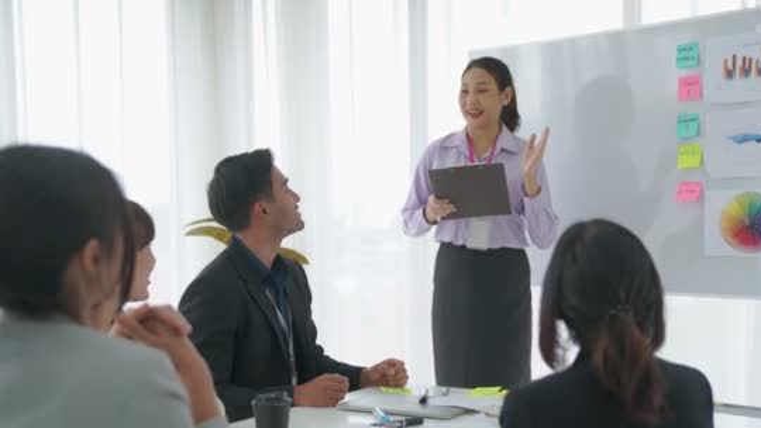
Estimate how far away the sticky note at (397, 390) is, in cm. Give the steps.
Opposite edges: (380, 390), (412, 390)
Real size: about 8.2 cm
Size in pixels = 412 - 380 = 32 px
Focal length: about 880 px
Depth = focal length * real size / size in pixels = 880 * 8.2 / 32 = 225.5 cm
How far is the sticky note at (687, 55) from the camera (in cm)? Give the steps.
Opposite edges: (688, 42), (688, 68)
Real size: about 9.5 cm
Size in pixels = 68 - 42 = 26 px
Depth = focal length * real size / size in pixels = 880 * 9.5 / 26 = 321.5 cm
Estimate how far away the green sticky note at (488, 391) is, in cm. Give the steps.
Opposite edges: (469, 391), (507, 392)
Real size: about 9.4 cm
Size in pixels = sqrt((507 - 469)^2 + (392 - 391)^2) = 38 px
Depth = focal length * real size / size in pixels = 880 * 9.4 / 38 = 217.7 cm
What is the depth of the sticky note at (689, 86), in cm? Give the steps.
Opposite edges: (689, 74), (689, 101)
Real size: about 9.7 cm
Size in pixels = 101 - 74 = 27 px
Depth = focal length * real size / size in pixels = 880 * 9.7 / 27 = 316.1 cm
